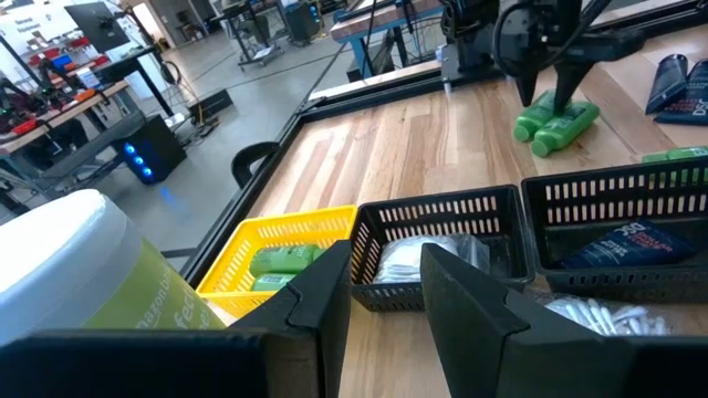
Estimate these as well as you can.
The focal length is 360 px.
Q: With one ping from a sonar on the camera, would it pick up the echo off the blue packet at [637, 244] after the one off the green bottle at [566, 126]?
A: no
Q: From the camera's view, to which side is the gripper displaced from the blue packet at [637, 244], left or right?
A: left
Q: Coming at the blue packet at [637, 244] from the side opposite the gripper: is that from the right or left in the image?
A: right
